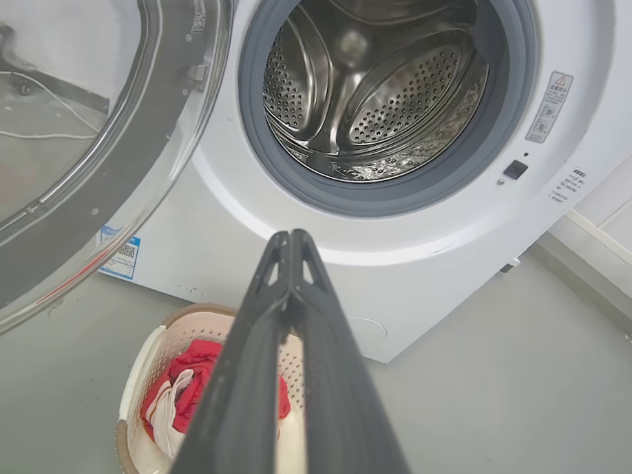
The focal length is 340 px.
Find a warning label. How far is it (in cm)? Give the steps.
Position in the image: (562, 80)
Endpoints: (536, 142), (564, 73)
Size in the image = √((564 − 536)² + (142 − 73)²) = 74 px
Actual size ≈ 8.2 cm
Depth = focal length × actual size ÷ size in the image = 340 × 8.2 ÷ 74 = 37.7 cm
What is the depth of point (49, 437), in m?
0.425
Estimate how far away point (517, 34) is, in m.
0.350
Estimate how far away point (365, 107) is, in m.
0.753
